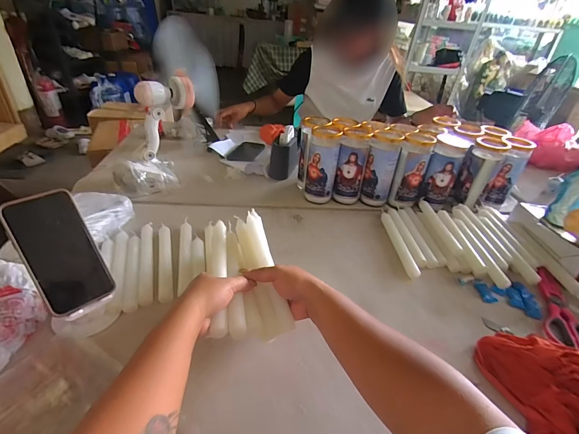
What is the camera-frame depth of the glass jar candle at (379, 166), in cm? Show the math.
Edges: (390, 128), (370, 205)
Actual size across the view ≈ 19.9 cm
Apparent size = √((390 − 370)² + (205 − 128)²) = 80 px
Focal length ≈ 320 px
Distance = focal length × actual size ÷ apparent size = 320 × 19.9 ÷ 80 = 79.6 cm
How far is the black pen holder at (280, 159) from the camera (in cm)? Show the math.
Edges: (293, 138), (284, 180)
Actual size across the view ≈ 12.2 cm
Apparent size = √((293 − 284)² + (180 − 138)²) = 43 px
Distance = focal length × actual size ÷ apparent size = 320 × 12.2 ÷ 43 = 90.8 cm
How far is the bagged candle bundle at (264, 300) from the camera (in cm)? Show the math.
Edges: (220, 220), (258, 338)
Actual size across the view ≈ 18.8 cm
Apparent size = √((258 − 220)² + (338 − 220)²) = 124 px
Distance = focal length × actual size ÷ apparent size = 320 × 18.8 ÷ 124 = 48.5 cm
